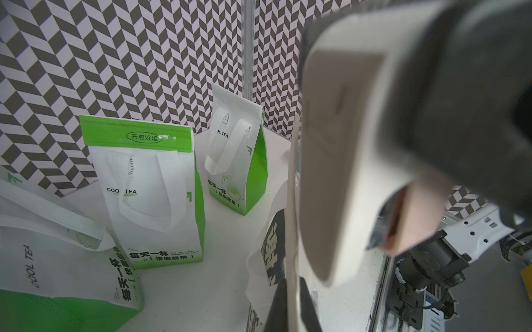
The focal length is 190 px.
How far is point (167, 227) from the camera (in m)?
0.277
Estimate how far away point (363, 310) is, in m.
0.380
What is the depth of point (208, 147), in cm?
38.7
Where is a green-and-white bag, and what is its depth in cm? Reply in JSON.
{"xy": [235, 158], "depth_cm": 38.3}
